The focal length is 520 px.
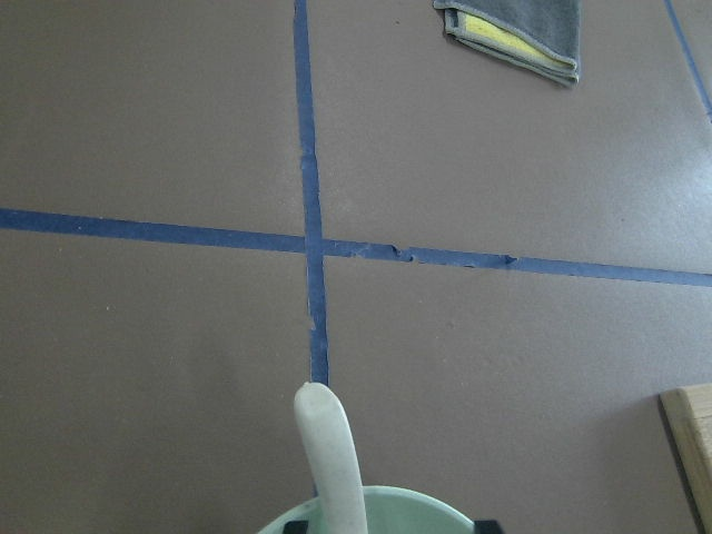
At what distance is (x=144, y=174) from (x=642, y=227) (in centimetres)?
34.2

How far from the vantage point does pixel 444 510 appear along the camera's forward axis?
0.194m

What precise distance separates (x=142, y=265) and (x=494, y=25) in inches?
12.43

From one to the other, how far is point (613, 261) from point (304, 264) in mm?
222

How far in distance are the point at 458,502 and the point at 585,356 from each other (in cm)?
12.6

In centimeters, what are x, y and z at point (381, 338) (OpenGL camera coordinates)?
(1.3, -3.6, -27.5)

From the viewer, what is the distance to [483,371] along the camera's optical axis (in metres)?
0.289

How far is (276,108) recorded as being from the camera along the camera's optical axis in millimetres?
307

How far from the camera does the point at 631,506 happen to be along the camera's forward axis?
289 mm

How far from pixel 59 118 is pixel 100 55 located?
47 mm

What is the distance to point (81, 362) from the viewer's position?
0.221 meters

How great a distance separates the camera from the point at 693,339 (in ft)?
1.174

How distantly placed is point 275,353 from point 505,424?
0.132 m

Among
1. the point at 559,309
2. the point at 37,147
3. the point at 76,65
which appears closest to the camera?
the point at 37,147

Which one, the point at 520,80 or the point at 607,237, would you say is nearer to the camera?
the point at 607,237

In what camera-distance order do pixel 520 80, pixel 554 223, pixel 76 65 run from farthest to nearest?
pixel 520 80 > pixel 554 223 > pixel 76 65

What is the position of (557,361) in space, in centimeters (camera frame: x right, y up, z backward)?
(12.1, -5.4, -31.0)

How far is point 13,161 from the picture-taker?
24.3 cm

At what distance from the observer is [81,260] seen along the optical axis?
23.7 centimetres

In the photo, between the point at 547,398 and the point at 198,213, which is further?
the point at 547,398

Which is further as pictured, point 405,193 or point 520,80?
point 520,80

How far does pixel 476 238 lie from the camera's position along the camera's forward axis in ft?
1.061

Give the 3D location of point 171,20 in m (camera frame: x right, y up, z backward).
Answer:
(-0.109, 0.147, -0.304)
